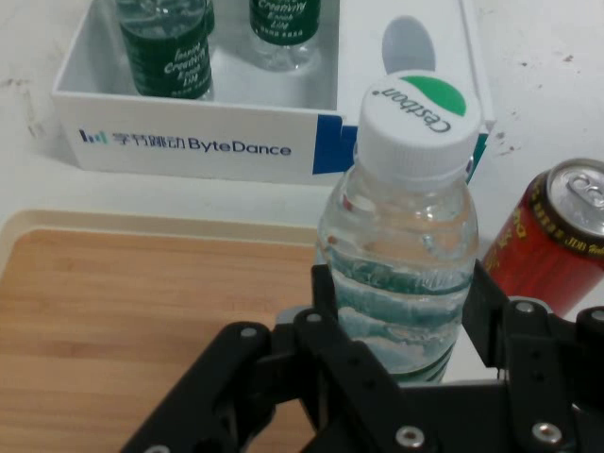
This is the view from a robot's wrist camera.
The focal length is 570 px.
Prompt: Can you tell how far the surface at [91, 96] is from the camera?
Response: I'd say 0.380 meters.

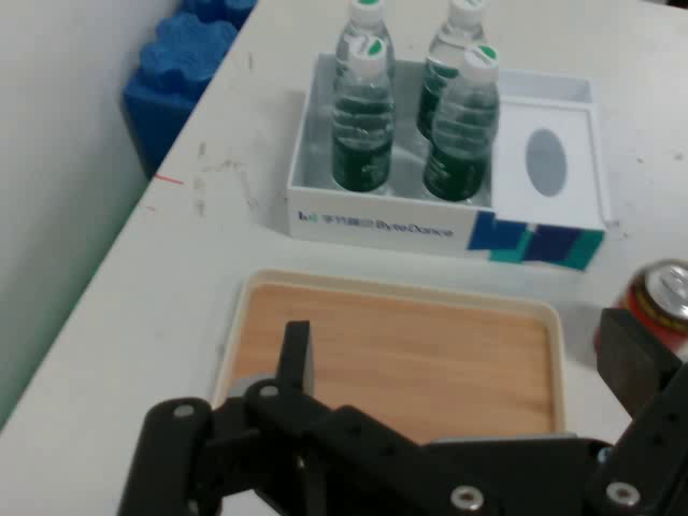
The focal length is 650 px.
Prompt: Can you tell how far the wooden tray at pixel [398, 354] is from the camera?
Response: I'd say 0.594 meters.

